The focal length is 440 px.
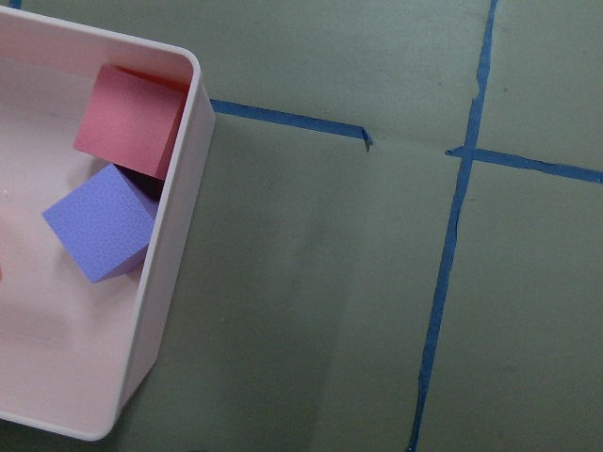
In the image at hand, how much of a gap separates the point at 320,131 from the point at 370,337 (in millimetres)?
177

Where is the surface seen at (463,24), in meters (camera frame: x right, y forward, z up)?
(0.134, 0.363, 0.167)

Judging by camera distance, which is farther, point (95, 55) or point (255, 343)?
point (255, 343)

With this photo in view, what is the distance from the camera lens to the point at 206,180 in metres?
0.363

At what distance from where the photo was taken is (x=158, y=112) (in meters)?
0.303

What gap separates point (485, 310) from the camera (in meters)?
0.362

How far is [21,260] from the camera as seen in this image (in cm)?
36.1

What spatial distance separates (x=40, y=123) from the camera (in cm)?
36.1

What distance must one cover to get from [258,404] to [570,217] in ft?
0.993

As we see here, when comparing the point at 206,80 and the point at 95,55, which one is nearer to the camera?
the point at 95,55

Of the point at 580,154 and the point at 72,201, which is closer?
the point at 72,201

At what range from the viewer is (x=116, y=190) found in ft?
0.991

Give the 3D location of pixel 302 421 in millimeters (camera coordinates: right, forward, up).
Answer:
(0, 362, -164)

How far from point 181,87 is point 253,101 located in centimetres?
7.3

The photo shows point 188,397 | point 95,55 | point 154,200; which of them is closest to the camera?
point 95,55

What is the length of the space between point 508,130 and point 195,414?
35.2cm

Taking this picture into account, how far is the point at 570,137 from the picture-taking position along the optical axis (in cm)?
36.3

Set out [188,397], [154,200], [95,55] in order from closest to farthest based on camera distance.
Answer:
[95,55], [154,200], [188,397]

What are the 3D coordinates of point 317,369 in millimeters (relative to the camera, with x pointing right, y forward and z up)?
(12, 362, -121)

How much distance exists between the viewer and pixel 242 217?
363mm

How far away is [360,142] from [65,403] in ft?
0.951

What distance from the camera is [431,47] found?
0.363 metres

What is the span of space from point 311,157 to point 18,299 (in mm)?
271
